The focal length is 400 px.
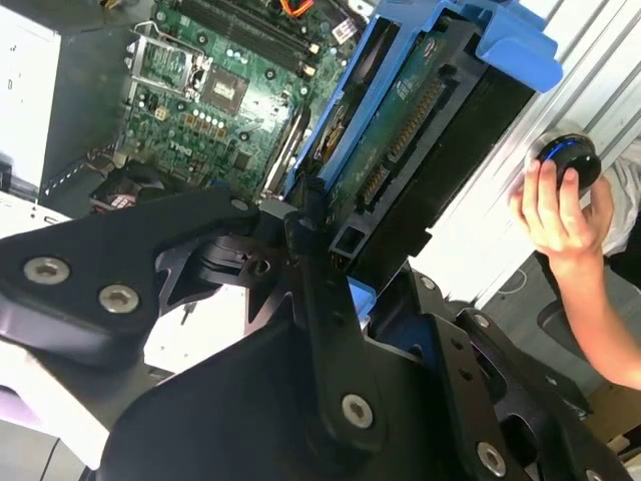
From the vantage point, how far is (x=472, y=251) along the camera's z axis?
54.6 cm

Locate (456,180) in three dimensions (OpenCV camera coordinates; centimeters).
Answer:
(3.5, -1.5, 10.1)

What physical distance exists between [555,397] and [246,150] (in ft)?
1.351

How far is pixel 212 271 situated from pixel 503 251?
20.53 inches

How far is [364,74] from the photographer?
6.11 inches

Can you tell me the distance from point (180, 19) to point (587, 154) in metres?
0.442

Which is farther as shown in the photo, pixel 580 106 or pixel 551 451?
pixel 580 106

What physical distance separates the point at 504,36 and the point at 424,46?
0.093 feet

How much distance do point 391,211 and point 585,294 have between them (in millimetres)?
558

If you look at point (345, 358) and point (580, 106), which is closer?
point (345, 358)

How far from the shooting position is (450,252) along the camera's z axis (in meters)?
0.548

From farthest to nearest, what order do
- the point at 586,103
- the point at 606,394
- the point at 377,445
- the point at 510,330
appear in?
1. the point at 606,394
2. the point at 510,330
3. the point at 586,103
4. the point at 377,445

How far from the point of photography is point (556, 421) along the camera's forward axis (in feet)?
0.288

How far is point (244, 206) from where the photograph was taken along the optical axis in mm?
110

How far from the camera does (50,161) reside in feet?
1.087

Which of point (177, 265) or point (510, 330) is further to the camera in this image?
point (510, 330)

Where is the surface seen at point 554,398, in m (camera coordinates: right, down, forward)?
(0.057, 0.039, 0.096)

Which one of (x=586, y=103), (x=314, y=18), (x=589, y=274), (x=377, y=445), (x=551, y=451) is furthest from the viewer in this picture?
(x=589, y=274)

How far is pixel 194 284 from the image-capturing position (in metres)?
0.105

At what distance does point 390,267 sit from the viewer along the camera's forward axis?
0.117m

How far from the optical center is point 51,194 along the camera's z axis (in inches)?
13.64

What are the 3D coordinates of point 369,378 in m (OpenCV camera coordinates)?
(0.009, 0.025, 0.071)

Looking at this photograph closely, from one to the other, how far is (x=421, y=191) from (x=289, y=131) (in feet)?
1.149
